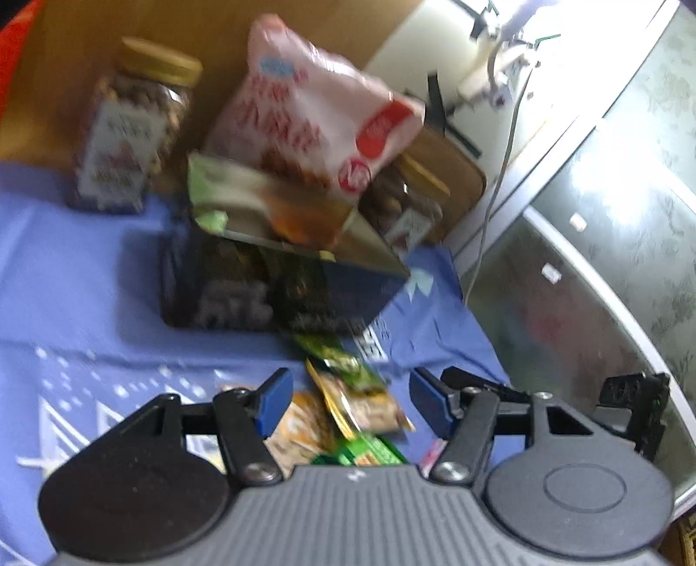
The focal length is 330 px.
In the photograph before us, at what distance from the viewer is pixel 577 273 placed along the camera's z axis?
1.657ft

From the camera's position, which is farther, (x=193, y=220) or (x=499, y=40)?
(x=499, y=40)

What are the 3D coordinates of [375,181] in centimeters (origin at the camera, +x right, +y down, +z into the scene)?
(2.6, -16.0, 42.3)

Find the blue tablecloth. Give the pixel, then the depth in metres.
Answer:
(79, 279), 0.163 metres

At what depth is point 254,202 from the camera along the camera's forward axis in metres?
0.30

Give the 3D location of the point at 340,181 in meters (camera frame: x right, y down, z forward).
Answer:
(-0.017, -0.130, 0.344)

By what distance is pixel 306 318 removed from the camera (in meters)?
0.27

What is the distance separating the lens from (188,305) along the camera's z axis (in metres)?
0.19

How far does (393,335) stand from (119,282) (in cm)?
29.2

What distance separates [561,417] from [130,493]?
10.9cm

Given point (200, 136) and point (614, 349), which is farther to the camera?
point (614, 349)

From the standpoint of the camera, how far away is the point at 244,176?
274mm

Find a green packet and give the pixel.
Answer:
(214,220)

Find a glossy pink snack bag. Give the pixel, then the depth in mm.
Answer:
(314, 118), 293 mm

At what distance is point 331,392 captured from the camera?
210 millimetres

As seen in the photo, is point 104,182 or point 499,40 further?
point 499,40

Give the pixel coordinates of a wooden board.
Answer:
[88, 57]

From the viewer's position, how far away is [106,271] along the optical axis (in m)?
0.19

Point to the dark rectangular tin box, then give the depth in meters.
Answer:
(270,292), 0.222 meters

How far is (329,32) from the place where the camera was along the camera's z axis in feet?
0.90

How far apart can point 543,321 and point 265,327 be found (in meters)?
0.53

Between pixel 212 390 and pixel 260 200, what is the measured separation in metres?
0.19
